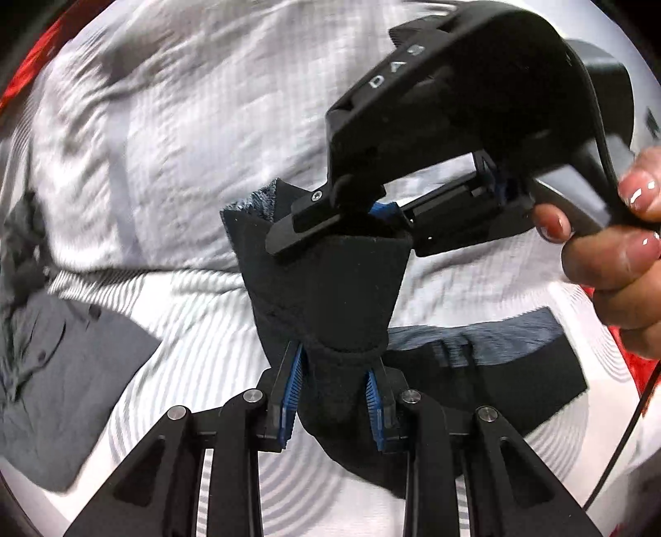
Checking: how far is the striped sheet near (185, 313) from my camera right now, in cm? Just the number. 32.9
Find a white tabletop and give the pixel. No white tabletop in this image
